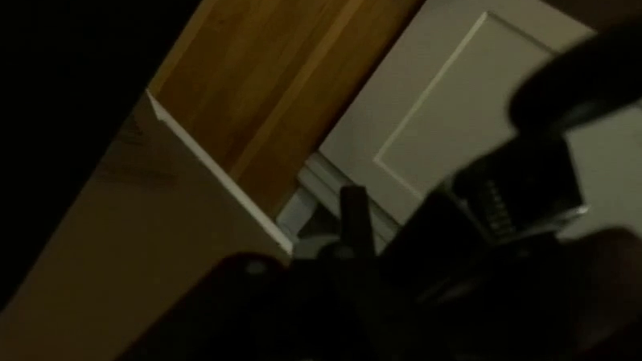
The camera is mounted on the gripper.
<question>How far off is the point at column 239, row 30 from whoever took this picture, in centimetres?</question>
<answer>147</answer>
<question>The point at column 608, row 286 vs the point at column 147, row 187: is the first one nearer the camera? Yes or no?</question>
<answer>Yes.</answer>
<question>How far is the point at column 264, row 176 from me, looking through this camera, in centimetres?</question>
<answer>196</answer>
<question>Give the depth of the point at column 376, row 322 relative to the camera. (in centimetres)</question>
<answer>10</answer>
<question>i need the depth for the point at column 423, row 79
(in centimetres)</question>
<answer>192</answer>
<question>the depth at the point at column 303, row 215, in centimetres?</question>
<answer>211</answer>
